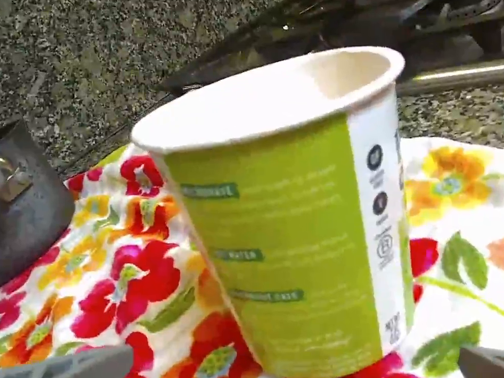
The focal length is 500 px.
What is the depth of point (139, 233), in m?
0.349
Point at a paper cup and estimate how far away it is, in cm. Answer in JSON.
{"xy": [278, 157], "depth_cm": 12.5}
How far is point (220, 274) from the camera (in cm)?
16.0
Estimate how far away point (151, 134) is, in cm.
15.3
